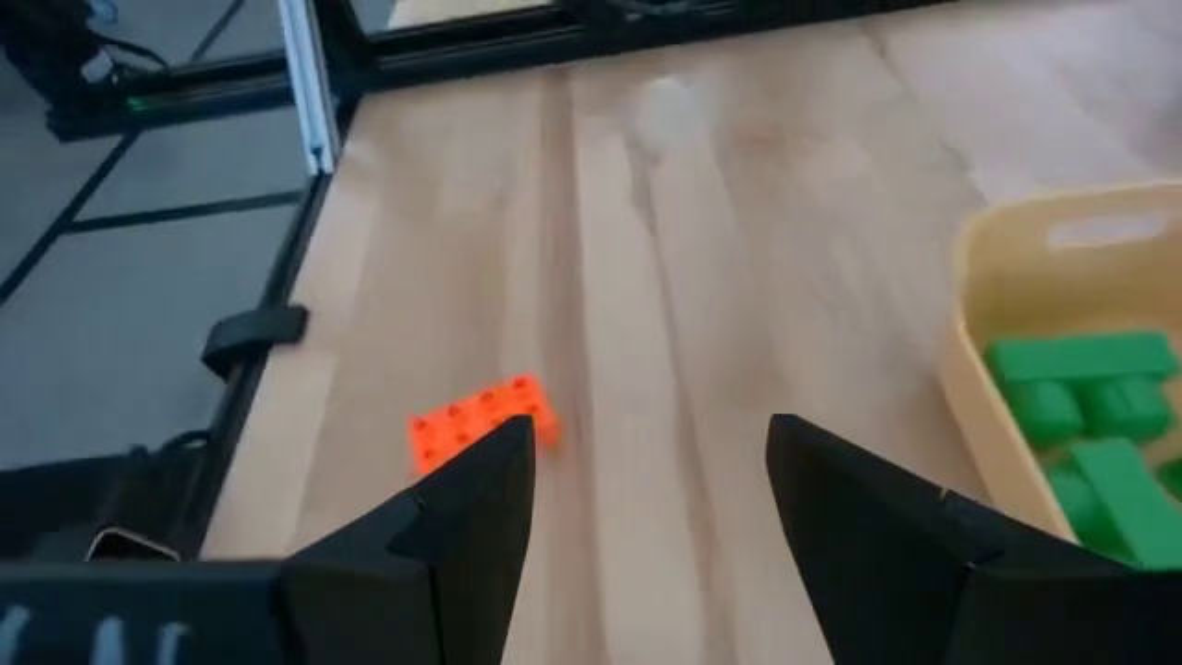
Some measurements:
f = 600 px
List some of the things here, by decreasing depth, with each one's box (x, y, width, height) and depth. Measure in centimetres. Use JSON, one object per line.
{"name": "orange toy brick", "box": [408, 375, 152, 100], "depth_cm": 25.9}
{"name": "beige plastic bin", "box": [940, 181, 242, 360], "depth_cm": 23.8}
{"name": "green toy block", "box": [984, 331, 194, 53], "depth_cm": 22.6}
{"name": "green toy block", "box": [1001, 381, 83, 68], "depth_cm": 22.0}
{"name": "green toy block", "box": [1079, 377, 96, 64], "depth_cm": 21.9}
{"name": "green toy block", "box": [1156, 458, 26, 43], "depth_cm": 21.8}
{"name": "green toy block", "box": [1047, 438, 135, 131], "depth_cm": 19.3}

